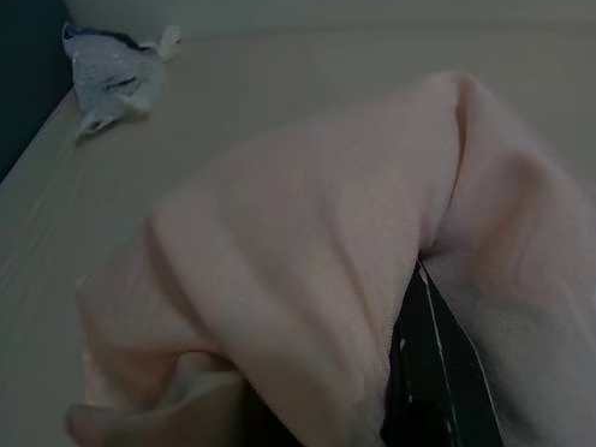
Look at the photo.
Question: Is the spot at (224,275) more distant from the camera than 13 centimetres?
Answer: No

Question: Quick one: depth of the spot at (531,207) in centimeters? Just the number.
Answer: 8.9

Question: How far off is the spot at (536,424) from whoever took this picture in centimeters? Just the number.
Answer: 7.1

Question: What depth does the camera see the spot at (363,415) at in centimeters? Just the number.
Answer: 6.5

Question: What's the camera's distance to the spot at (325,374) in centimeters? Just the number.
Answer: 6.6

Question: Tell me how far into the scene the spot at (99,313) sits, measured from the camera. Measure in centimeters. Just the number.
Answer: 10.2

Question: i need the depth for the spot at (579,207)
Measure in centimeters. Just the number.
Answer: 8.8

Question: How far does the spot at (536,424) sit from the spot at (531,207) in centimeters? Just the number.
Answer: 3.9

